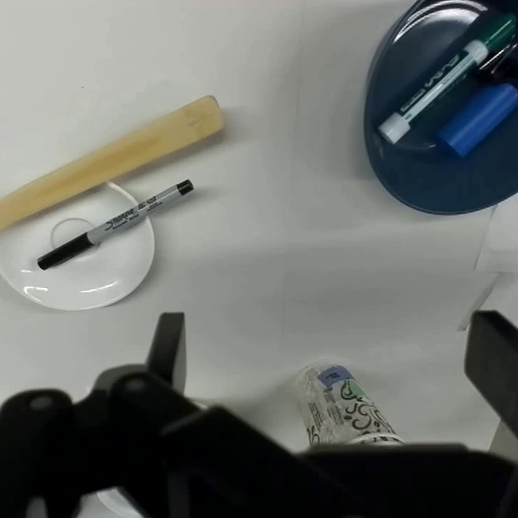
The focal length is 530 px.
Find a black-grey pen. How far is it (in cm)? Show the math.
Location: (119, 224)
Endpoints: (39, 266), (192, 185)
Apparent span = √((192 - 39)² + (266 - 185)²) = 173 px
True span ≈ 13.4 cm
Distance = focal length × true span / apparent span = 530 × 13.4 / 173 = 41.1 cm
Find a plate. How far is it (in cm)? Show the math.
Location: (119, 269)
Endpoints: (13, 289), (151, 223)
Apparent span = √((151 - 13)² + (289 - 223)²) = 153 px
True span ≈ 12.1 cm
Distance = focal length × true span / apparent span = 530 × 12.1 / 153 = 41.9 cm
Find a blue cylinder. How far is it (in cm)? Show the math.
Location: (480, 119)
Endpoints: (466, 104), (492, 130)
Apparent span = √((492 - 466)² + (130 - 104)²) = 37 px
True span ≈ 2.9 cm
Distance = focal length × true span / apparent span = 530 × 2.9 / 37 = 41.5 cm
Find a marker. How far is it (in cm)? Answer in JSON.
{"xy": [431, 87], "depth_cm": 39.5}
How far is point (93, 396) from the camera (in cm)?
12.0
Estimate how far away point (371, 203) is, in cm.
46.1
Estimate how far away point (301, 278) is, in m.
0.489
